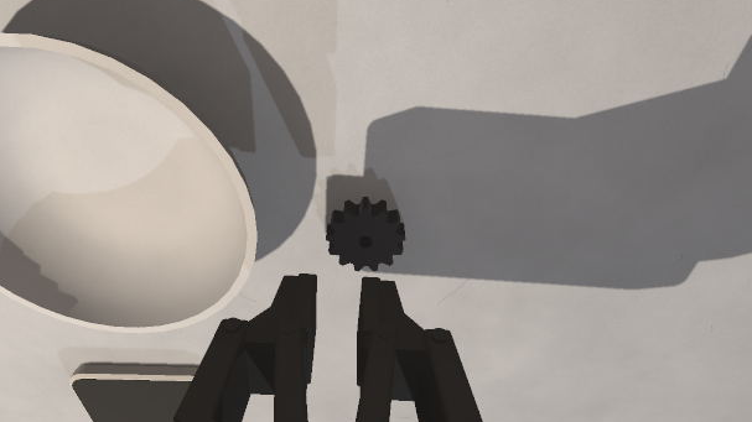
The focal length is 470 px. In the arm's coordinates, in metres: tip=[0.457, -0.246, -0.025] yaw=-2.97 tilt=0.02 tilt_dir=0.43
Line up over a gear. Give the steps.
Gear: at (366, 224)
Spot straight below the gripper: (341, 259)
Offset right in the image ≈ 0.008 m
Offset up in the image ≈ 0.017 m
Image right, in the arm's axes = (cos(yaw), sin(yaw)) = (cos(-2.97), sin(-2.97)) = (-0.985, -0.171)
Image up, in the arm's axes = (-sin(yaw), cos(yaw)) = (0.171, -0.985)
Move = offset right × image right + offset up × image up = 0.008 × (-0.985, -0.171) + 0.017 × (0.171, -0.985) = (-0.005, -0.018) m
New position = tip + move = (0.457, -0.246) + (-0.005, -0.018) = (0.452, -0.264) m
Distance to move = √((-0.005)² + (-0.018)²) = 0.019 m
Lined up before the move (within 0.02 m)? 0.019 < 0.02, so yes
